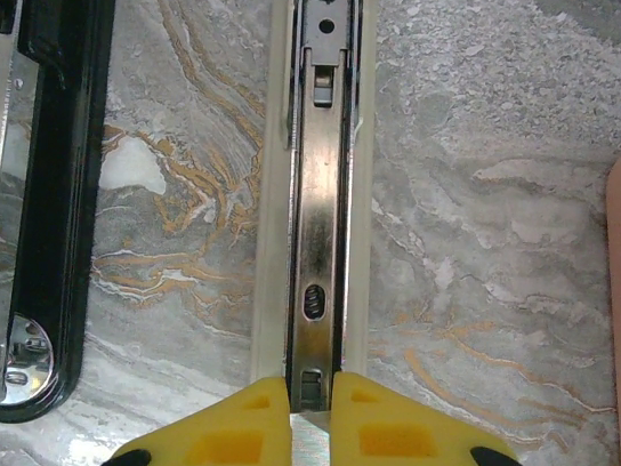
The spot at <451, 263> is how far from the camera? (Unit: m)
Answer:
Estimated at 0.142 m.
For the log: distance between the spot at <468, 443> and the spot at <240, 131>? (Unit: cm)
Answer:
approx 10.9 cm
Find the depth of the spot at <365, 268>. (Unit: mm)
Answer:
Its depth is about 140 mm.
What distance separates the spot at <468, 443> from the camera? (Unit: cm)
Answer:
Roughly 6.4 cm from the viewpoint.
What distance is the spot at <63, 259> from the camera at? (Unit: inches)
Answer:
About 5.3 in.
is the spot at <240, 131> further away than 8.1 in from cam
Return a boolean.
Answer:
false
